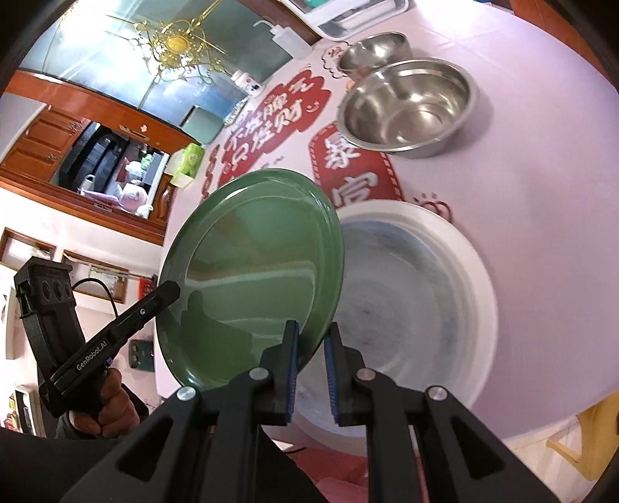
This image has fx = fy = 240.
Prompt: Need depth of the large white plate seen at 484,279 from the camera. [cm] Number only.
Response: 13.0

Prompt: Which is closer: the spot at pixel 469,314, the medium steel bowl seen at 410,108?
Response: spot at pixel 469,314

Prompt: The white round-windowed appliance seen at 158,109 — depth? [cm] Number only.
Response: Can't see any white round-windowed appliance.

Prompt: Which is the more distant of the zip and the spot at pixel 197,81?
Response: Not visible.

